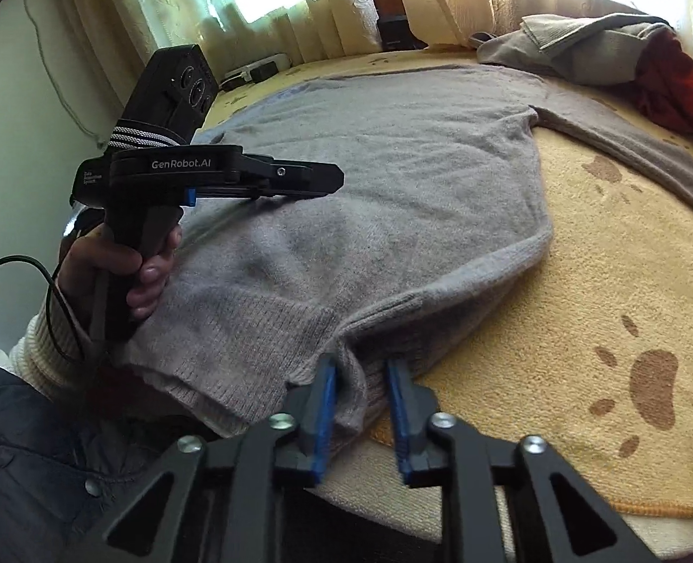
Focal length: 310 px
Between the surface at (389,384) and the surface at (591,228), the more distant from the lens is the surface at (591,228).
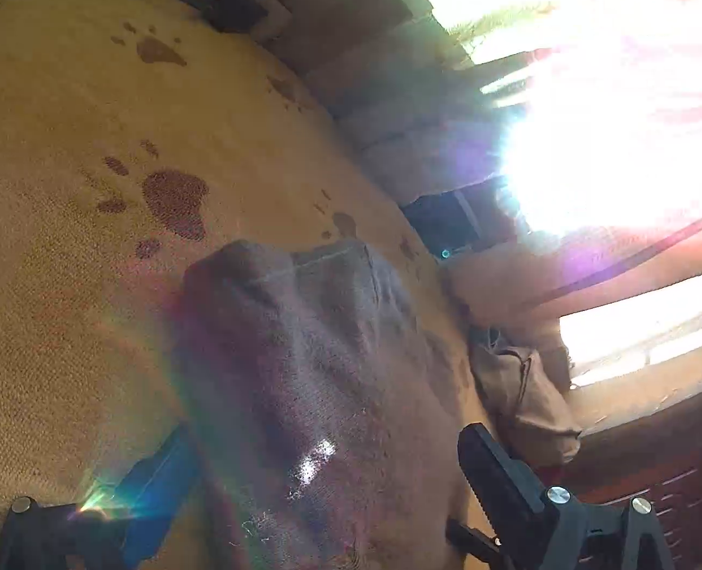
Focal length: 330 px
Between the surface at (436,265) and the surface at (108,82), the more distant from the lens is the surface at (436,265).
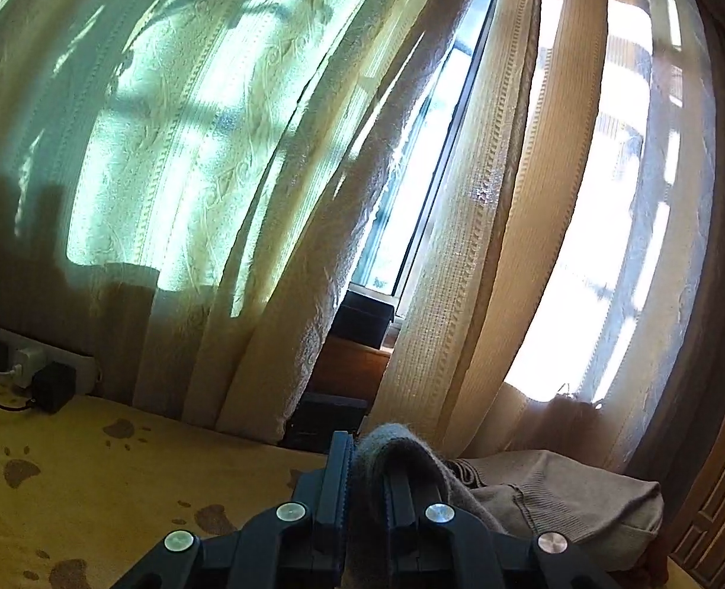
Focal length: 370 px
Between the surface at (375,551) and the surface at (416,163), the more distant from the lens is the surface at (416,163).
